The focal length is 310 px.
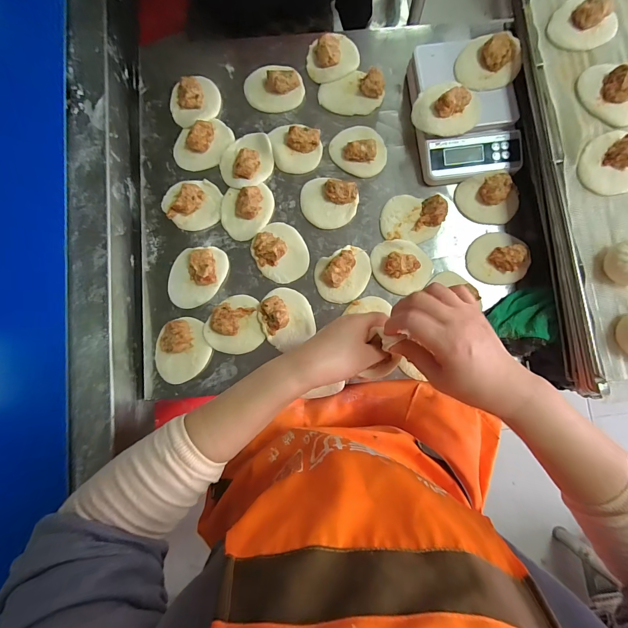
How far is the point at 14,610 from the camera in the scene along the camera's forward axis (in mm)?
216

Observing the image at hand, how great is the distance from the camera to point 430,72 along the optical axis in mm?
476

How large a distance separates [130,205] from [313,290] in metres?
0.331

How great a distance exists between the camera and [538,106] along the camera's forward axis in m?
0.432

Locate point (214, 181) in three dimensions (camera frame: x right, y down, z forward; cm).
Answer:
(-16.1, -21.6, 50.8)

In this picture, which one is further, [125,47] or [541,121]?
[125,47]

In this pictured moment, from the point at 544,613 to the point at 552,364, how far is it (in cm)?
32.8

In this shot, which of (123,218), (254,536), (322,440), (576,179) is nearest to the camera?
(254,536)

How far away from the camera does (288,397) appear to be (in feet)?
0.956

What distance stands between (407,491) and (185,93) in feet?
2.051

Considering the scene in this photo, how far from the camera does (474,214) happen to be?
0.490 metres

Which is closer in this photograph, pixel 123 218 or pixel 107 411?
pixel 107 411

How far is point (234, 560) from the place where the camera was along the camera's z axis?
23.2cm

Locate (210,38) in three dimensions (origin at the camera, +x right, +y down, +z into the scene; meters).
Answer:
(-0.232, -0.623, 0.702)

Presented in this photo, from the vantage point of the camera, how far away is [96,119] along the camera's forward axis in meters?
0.479

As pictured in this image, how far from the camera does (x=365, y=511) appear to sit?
10.25 inches

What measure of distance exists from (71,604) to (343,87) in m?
0.681

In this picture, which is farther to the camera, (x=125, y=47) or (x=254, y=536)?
(x=125, y=47)

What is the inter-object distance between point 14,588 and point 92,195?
45.4cm

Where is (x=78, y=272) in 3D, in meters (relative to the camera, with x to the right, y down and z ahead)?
(-0.336, -0.060, 0.457)

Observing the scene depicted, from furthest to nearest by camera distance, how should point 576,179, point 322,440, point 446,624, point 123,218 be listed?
point 123,218 → point 576,179 → point 322,440 → point 446,624

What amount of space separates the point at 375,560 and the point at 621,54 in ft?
2.327

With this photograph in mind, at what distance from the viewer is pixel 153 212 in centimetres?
51.0
